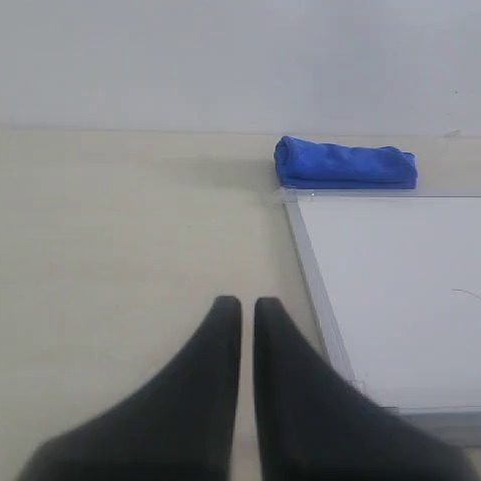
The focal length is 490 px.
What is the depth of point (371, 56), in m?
0.642
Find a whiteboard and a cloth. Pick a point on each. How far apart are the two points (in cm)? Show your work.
Whiteboard: pixel (417, 291), depth ≈ 42.6 cm
Cloth: pixel (347, 164), depth ≈ 56.0 cm
Difference across the image ≈ 12.8 cm
Depth difference = 56.0 - 42.6 = 13.4 cm
Straight-line distance = sqrt(difference across the image^2 + depth difference^2) = sqrt(12.8^2 + 13.4^2) = 18.5 cm
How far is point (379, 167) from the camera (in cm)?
56.6
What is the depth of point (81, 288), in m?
0.410
